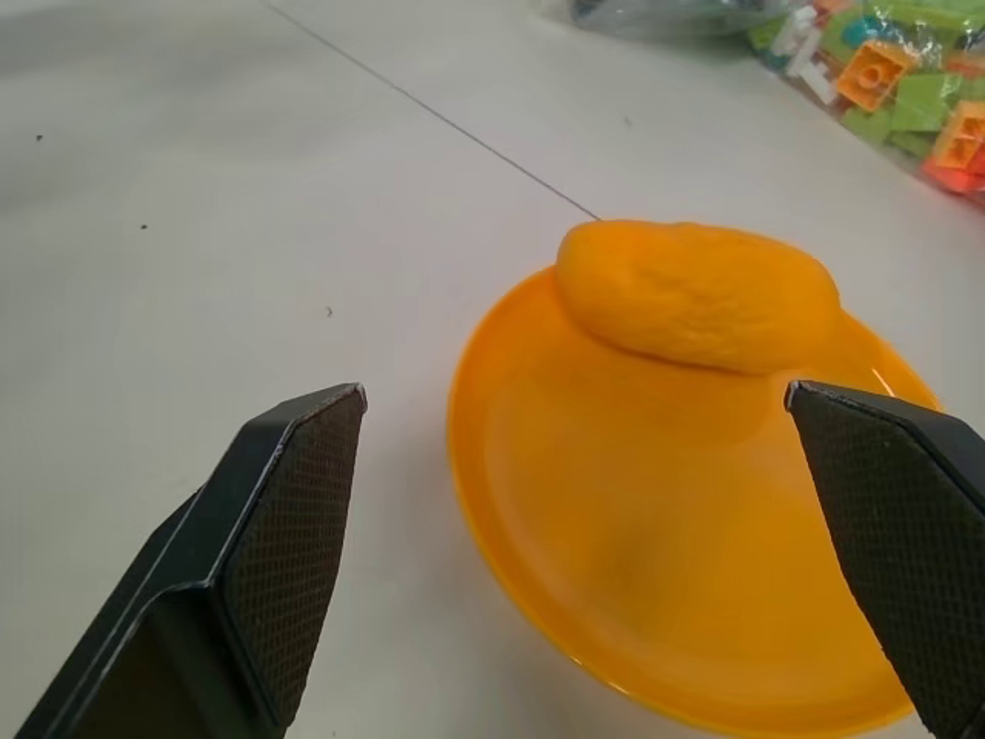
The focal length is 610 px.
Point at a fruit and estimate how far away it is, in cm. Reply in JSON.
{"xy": [701, 293], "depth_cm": 22.9}
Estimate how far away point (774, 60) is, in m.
0.449
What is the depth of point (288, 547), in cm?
7.0
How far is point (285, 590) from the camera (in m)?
0.069
